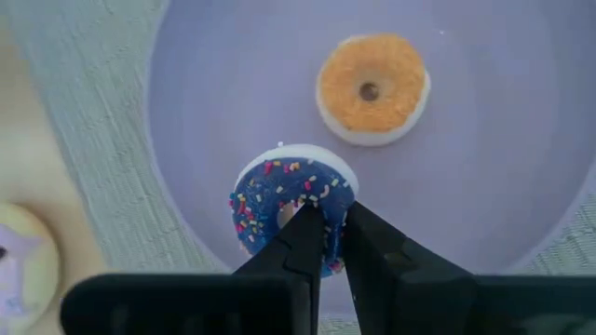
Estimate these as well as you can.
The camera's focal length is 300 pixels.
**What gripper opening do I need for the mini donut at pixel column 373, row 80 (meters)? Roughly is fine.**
0.05 meters

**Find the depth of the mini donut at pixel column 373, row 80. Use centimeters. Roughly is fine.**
13 centimeters

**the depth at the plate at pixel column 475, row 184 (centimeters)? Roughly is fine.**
14 centimeters

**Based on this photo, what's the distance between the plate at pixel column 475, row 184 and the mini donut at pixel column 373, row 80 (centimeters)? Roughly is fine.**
7 centimeters

